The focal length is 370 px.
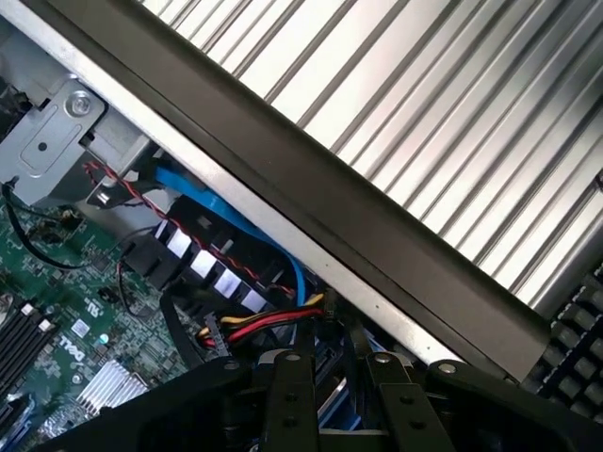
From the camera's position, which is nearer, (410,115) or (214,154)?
(214,154)

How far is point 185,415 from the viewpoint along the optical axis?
0.280ft

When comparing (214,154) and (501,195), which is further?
(501,195)

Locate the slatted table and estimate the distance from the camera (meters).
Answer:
(453, 122), 0.350 meters

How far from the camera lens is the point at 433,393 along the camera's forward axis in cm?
10.1

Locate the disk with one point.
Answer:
[329, 404]

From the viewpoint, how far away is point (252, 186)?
167 millimetres

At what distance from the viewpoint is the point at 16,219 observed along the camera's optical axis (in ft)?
0.994

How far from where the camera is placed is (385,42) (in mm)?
356

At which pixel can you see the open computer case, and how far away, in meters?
(378, 231), 0.162 meters

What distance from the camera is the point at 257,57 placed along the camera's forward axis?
14.01 inches

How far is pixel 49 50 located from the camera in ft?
0.583

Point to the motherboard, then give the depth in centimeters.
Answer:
(57, 325), 31.8 centimeters

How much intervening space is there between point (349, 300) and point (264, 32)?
0.991 feet

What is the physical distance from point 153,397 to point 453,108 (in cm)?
35.5

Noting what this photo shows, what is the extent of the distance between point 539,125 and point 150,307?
1.291 ft

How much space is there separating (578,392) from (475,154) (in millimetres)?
213

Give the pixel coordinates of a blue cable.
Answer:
(219, 205)

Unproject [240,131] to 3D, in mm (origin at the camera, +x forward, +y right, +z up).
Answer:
(168, -27, 45)

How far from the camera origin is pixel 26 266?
1.069 ft

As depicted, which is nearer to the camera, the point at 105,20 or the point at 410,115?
the point at 105,20

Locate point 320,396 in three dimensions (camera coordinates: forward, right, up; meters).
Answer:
(0.178, 0.009, -0.080)
